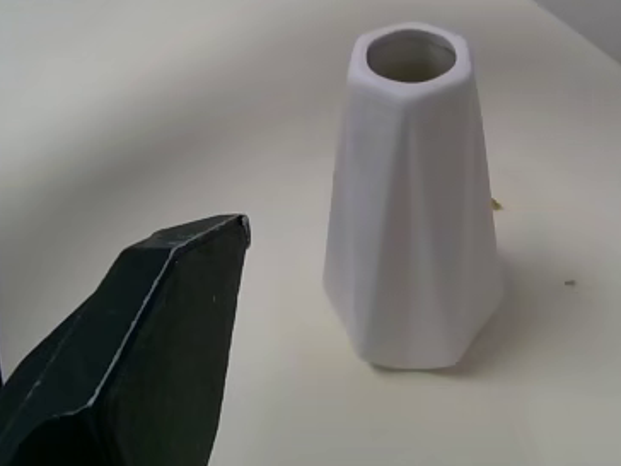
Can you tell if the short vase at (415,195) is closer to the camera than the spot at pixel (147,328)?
no
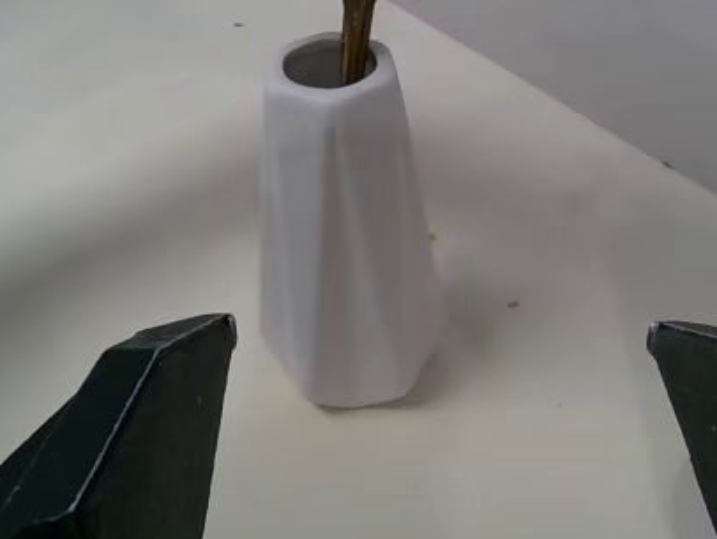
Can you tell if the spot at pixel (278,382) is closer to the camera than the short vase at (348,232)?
no
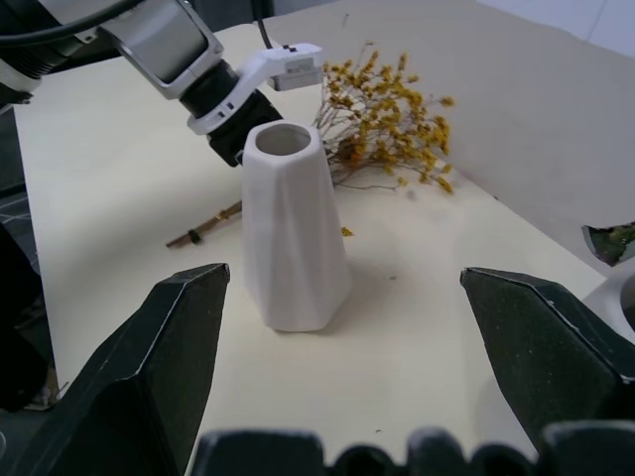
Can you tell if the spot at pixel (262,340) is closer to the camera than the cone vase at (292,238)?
no
